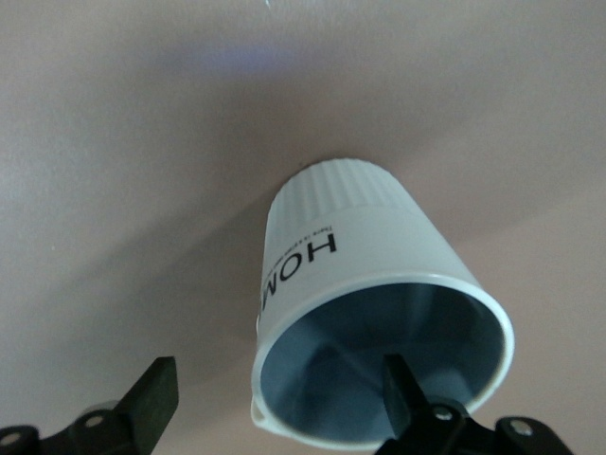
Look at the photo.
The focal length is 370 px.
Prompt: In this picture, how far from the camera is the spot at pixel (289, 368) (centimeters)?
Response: About 14.4 cm from the camera.

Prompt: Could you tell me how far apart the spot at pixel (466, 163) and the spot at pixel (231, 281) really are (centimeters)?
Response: About 14.5 cm apart.

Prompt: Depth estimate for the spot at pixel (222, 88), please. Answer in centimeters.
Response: Around 16.5 cm.

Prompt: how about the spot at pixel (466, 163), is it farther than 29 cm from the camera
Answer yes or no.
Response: No.

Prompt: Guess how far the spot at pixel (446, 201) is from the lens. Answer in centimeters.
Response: The camera is 19.9 cm from the spot at pixel (446, 201).

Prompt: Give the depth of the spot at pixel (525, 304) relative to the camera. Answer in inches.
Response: The depth is 9.4 in.

